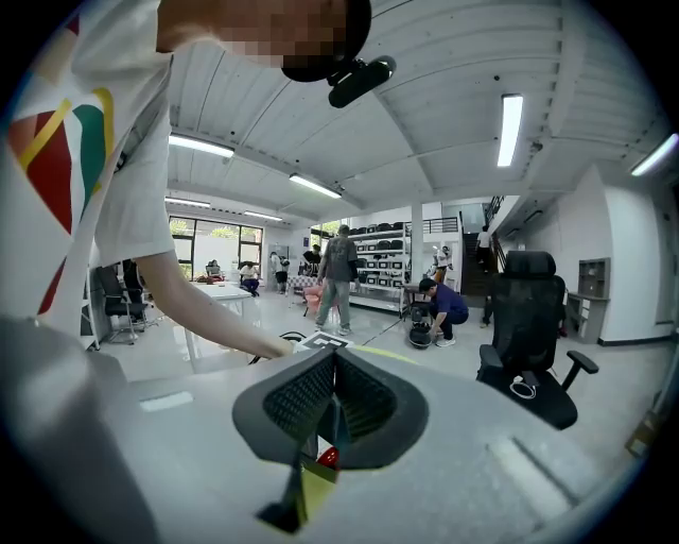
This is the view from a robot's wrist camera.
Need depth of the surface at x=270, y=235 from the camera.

Maybe 17.3ft.

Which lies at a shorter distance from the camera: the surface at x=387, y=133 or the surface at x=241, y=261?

Looks like the surface at x=387, y=133.

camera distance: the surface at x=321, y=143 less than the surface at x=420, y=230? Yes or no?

Yes.

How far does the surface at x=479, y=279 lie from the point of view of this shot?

The camera is 13.4ft from the surface at x=479, y=279.

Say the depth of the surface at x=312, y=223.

17.0ft.

